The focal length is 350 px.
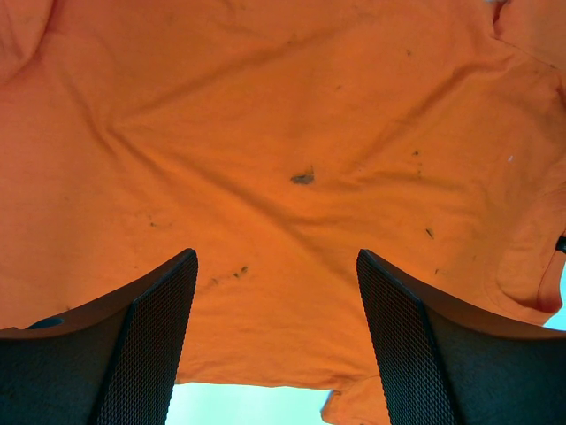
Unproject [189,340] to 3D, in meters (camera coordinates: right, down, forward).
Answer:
(-0.097, 0.130, 0.358)

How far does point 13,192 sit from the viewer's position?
275 mm

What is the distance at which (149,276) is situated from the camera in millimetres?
112

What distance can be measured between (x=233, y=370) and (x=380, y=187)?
0.25m

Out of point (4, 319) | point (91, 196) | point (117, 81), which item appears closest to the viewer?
point (117, 81)

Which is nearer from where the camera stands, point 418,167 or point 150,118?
point 150,118

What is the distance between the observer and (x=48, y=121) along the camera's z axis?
0.26 metres

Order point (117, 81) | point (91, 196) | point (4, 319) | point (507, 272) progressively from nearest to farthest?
point (117, 81), point (91, 196), point (4, 319), point (507, 272)

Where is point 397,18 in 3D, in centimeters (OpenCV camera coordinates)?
(8.8, -15.2, 26.6)

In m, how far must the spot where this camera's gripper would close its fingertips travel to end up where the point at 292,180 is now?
0.16

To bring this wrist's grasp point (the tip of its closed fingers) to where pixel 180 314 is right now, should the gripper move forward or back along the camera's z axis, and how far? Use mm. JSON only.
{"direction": "back", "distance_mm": 23}

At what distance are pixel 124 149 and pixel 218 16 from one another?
0.12 m

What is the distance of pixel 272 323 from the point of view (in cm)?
36.5

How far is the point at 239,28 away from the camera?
0.830 feet

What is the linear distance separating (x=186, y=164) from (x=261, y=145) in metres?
0.06

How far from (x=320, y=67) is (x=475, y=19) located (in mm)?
130

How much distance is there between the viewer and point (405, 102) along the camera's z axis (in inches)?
11.54

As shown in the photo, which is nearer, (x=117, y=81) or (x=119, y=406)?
(x=119, y=406)

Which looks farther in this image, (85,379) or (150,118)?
(150,118)

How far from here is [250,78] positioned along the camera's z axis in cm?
26.8

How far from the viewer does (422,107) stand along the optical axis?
297 millimetres

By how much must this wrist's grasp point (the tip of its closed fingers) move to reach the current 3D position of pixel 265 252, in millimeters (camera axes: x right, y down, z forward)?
(-14, 18, 181)

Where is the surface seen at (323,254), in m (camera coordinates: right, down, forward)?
(0.039, 0.039, 0.341)

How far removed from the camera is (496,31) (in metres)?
0.28

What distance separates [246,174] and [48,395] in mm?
248

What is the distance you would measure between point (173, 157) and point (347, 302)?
0.23 metres

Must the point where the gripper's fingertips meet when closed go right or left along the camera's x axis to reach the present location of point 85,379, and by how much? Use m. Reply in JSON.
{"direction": "left", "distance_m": 0.034}
